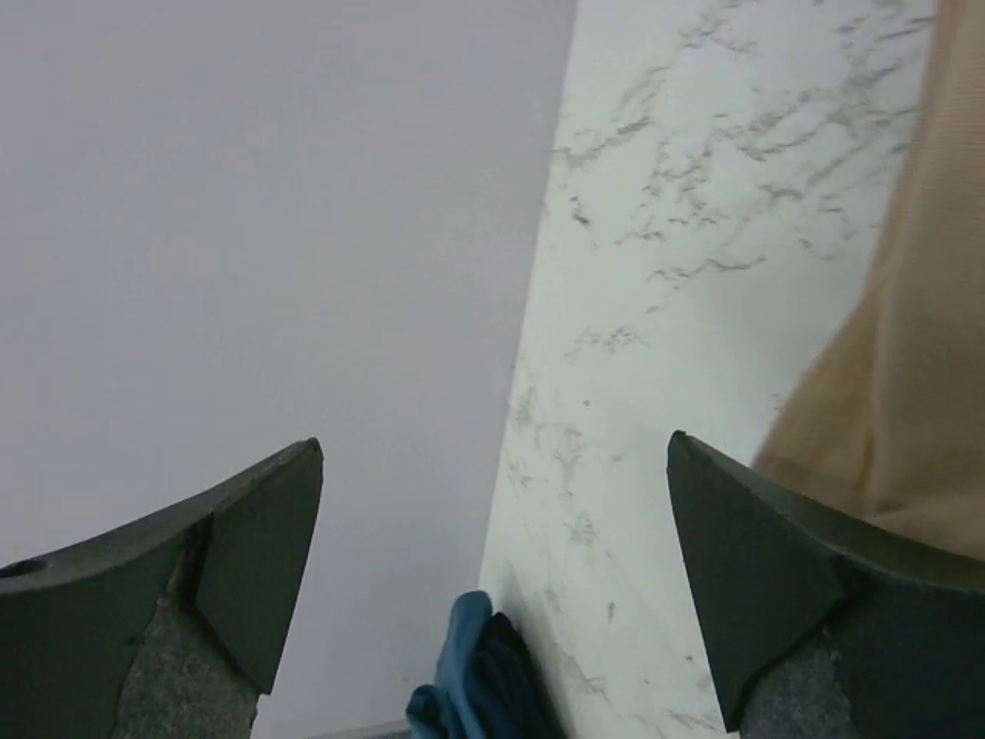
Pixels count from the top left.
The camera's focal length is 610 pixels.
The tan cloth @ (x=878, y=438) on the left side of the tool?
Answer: No
